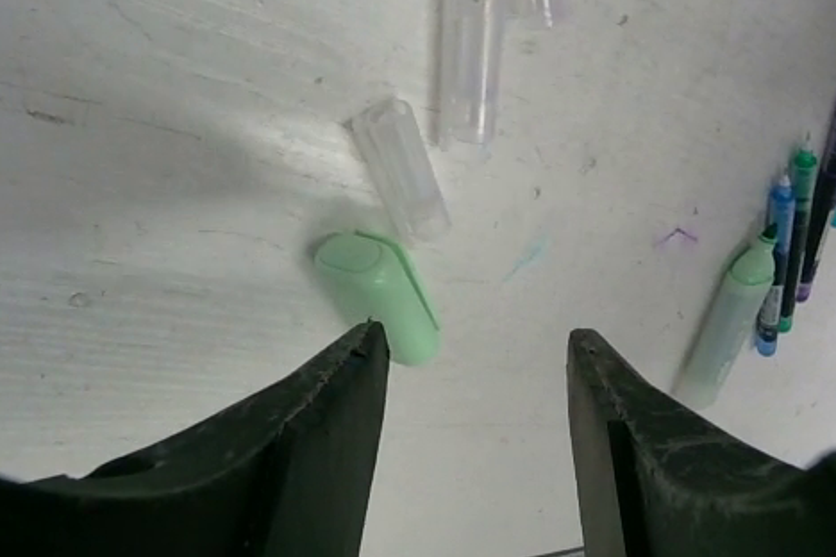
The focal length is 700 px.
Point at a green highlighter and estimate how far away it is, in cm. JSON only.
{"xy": [367, 270], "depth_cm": 17.2}
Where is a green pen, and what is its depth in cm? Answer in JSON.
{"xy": [804, 166], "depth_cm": 27.9}
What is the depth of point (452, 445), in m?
0.27
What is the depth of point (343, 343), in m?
0.13
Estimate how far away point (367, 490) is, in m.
0.14
